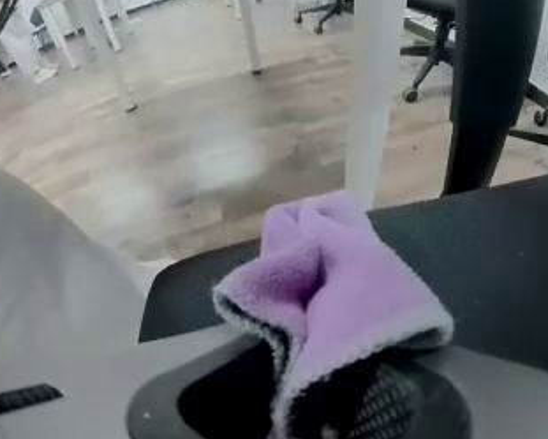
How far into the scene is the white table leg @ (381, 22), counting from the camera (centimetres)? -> Approximately 26.4 centimetres.
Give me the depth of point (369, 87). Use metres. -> Roughly 0.344 metres from the viewpoint.
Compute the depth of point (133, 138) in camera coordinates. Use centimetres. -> Close to 111.3 centimetres.
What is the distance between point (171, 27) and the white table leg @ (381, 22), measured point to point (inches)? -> Around 113.5 inches.
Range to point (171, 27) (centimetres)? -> Somewhere near 227.6 centimetres.
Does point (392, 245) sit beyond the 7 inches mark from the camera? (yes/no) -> no
